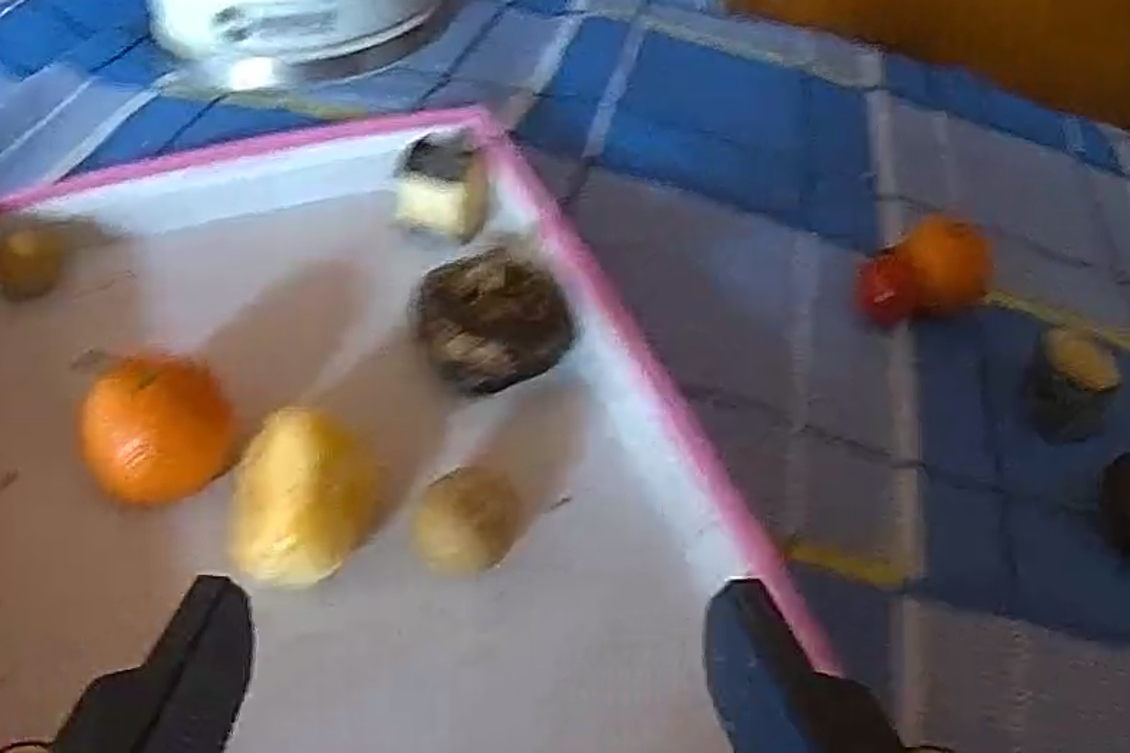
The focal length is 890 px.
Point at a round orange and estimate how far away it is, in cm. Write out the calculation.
Position in the image: (160, 423)
Edges: (157, 355), (157, 505)
Size in the image = 505 − 355 = 150 px
Actual size ≈ 3.9 cm
Distance from the camera = focal length × actual size / size in the image = 890 × 3.9 / 150 = 23.1 cm
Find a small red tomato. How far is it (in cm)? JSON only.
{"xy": [886, 293], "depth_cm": 29.7}
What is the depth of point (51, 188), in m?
0.29
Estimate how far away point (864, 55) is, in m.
0.47
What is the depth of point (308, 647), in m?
0.21
